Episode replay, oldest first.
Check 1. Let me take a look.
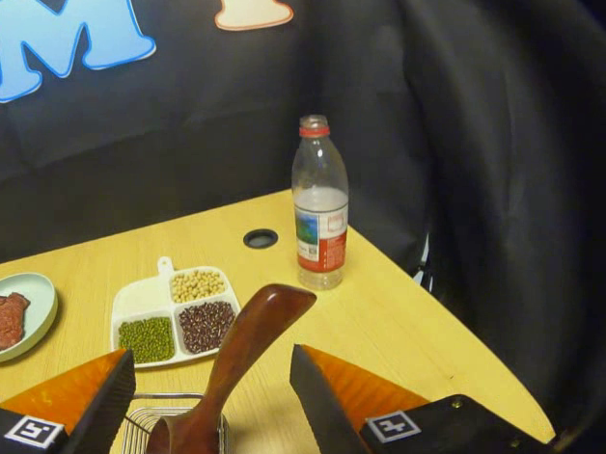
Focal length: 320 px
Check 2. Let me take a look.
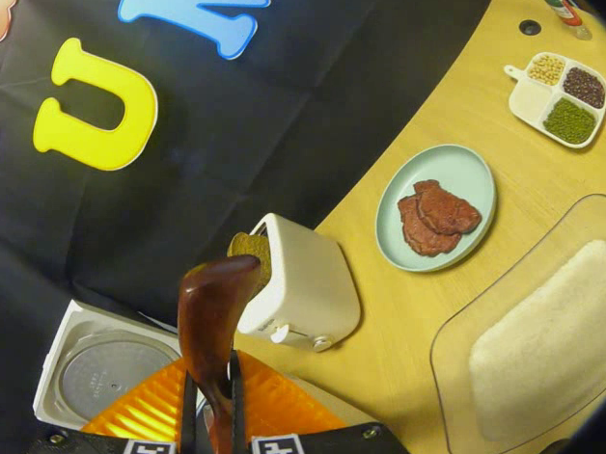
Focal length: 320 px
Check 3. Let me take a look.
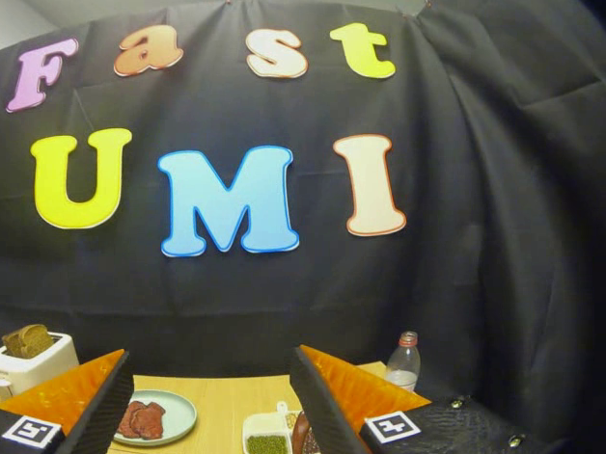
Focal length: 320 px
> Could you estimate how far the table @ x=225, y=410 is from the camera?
20.7 inches
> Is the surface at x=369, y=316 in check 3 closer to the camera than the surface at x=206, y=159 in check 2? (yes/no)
no
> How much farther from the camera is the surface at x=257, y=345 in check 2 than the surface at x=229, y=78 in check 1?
6.1 inches
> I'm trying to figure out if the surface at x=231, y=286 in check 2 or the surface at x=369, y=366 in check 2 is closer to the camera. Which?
the surface at x=231, y=286 in check 2
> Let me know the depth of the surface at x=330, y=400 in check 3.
3.8 inches
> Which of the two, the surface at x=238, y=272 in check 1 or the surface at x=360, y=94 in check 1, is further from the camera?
the surface at x=360, y=94 in check 1
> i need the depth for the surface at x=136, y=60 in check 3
29.4 inches
